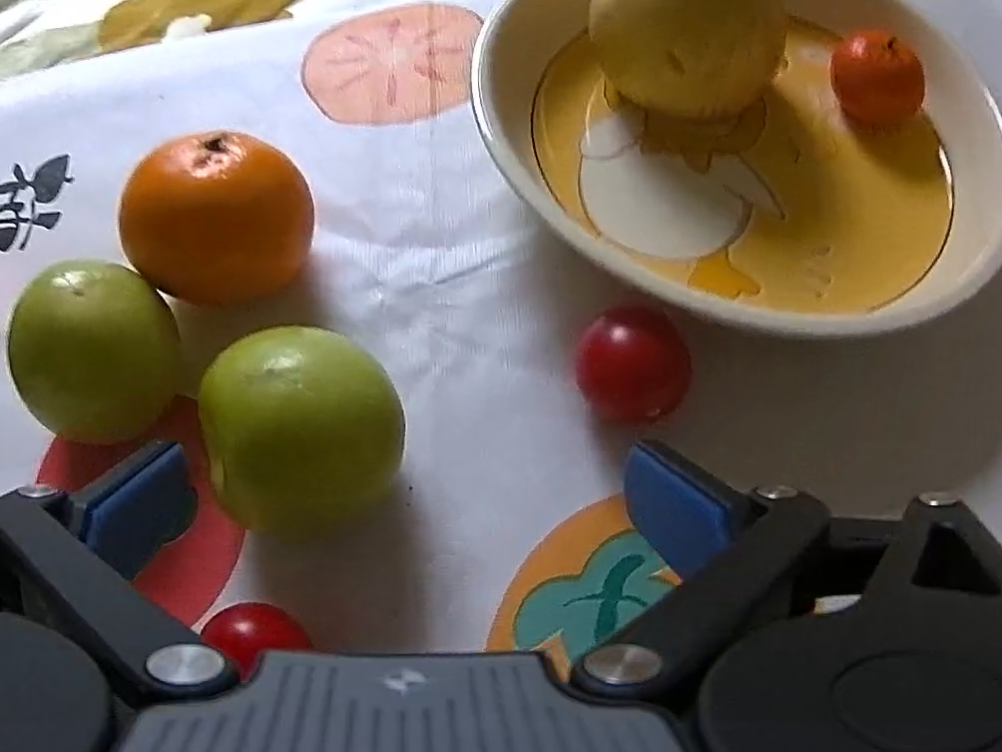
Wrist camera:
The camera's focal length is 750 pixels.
Tapping the mandarin at (217, 210) on its right edge sends it which way, away from the centre or toward the centre of the image?
=> away from the centre
If the small red fruit at (632, 359) were stacked directly on top of the mandarin at (217, 210), which way would the small red fruit at (632, 359) have to shift sideways in the image: left or right?
=> left
Moving the green apple at (299, 413) away from the photo's centre by pulling: which side is the puller on, right or left?
=> left
For a person standing opposite the camera and facing it, which side of the small red fruit at (632, 359) is the green apple at (299, 413) on from their point of view, left or right?
=> right
